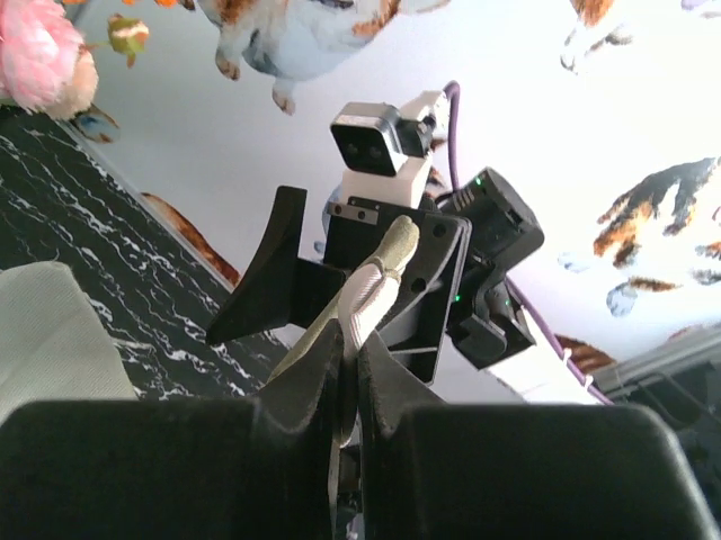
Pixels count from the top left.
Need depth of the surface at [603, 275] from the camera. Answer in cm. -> about 70.1 centimetres
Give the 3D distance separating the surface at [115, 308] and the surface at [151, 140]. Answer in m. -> about 0.325 metres
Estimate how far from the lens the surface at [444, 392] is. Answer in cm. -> about 88.0 centimetres
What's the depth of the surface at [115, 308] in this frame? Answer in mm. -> about 603 millimetres
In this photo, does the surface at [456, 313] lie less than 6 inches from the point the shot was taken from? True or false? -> false
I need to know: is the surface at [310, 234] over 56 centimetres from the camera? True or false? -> true
